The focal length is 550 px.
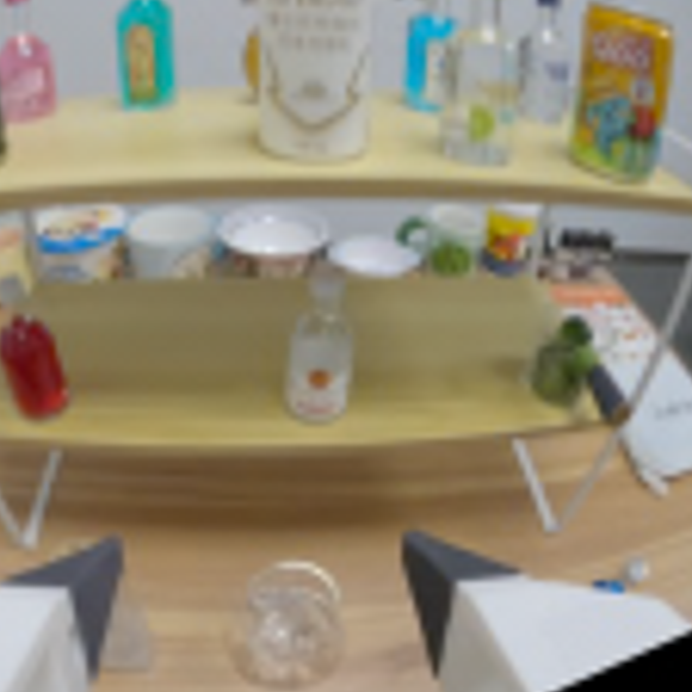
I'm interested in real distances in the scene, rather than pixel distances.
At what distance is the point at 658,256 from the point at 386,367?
2.893 m

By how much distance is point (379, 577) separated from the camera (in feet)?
1.404

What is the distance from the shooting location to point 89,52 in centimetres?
164.3

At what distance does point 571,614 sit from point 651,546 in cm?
48.5

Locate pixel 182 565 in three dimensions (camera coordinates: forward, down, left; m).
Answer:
(0.414, 0.189, 0.129)

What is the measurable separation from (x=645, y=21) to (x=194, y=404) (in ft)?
1.170

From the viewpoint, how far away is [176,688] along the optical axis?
0.326 m

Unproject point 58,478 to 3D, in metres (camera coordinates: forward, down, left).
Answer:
(0.461, 0.137, 0.271)

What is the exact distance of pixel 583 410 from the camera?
1.214 ft

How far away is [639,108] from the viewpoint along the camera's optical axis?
23.1 cm

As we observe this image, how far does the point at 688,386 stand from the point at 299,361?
0.589 meters

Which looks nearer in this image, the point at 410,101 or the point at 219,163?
the point at 219,163

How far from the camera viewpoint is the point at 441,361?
405mm

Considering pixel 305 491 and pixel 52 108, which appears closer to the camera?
pixel 52 108

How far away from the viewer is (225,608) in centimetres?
38.9

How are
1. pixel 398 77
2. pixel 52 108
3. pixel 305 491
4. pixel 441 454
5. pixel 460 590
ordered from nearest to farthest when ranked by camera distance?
pixel 460 590
pixel 52 108
pixel 305 491
pixel 441 454
pixel 398 77

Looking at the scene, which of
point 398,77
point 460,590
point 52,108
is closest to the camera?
point 460,590

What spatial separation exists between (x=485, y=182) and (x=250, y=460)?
371 mm

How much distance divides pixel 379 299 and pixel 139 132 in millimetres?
256

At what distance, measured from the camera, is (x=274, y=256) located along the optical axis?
66.9cm

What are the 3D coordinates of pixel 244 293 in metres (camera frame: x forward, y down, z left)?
(0.457, -0.045, 0.087)

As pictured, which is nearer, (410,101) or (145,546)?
(410,101)

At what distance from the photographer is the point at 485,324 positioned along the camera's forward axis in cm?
45.0
